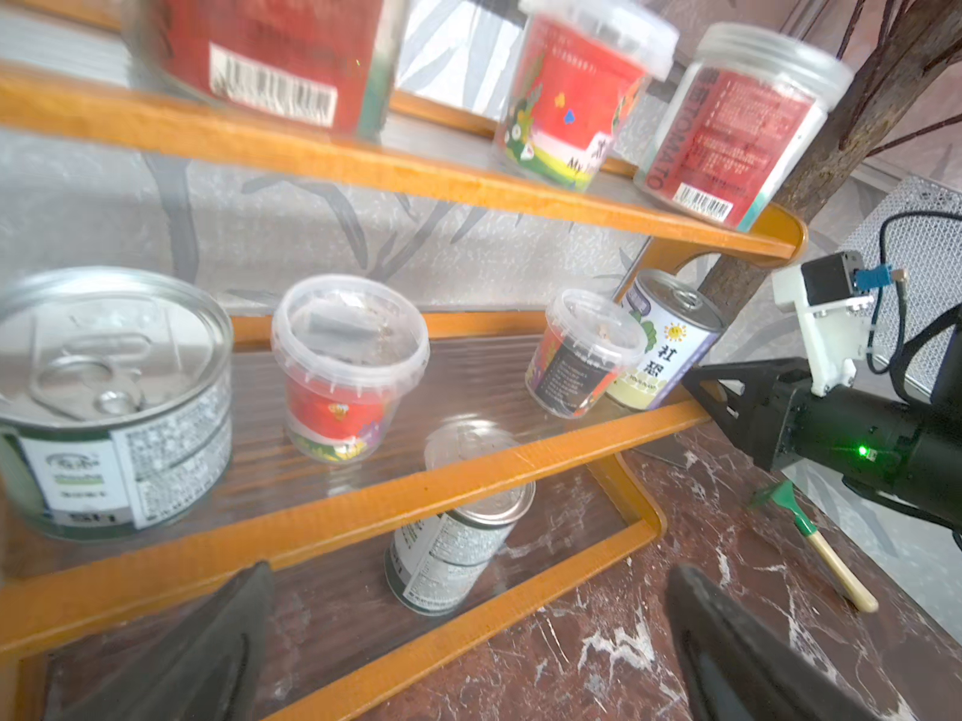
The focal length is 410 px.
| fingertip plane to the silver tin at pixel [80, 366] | 50 mm |
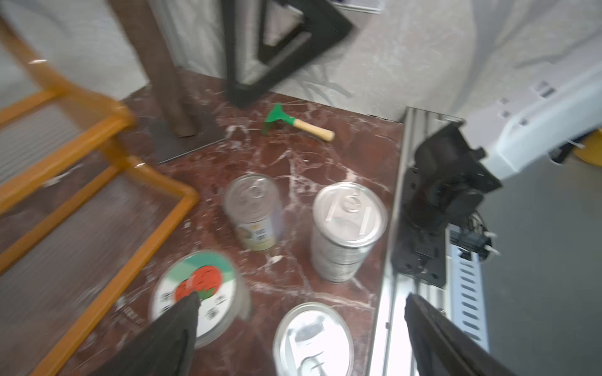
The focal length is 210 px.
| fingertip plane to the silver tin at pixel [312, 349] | 56 mm |
